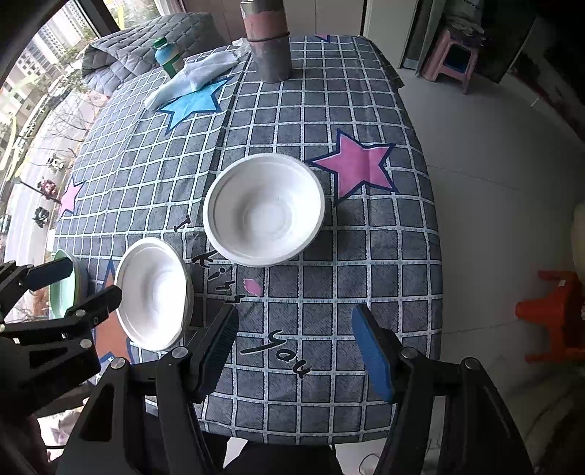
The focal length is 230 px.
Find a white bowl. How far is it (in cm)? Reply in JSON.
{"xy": [265, 205], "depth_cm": 24.9}
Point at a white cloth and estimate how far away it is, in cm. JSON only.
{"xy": [196, 75], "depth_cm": 28.8}
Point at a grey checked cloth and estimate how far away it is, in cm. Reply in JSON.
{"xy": [374, 251], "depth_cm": 22.7}
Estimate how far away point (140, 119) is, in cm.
30.8
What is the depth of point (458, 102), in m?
0.879
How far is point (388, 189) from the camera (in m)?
0.239
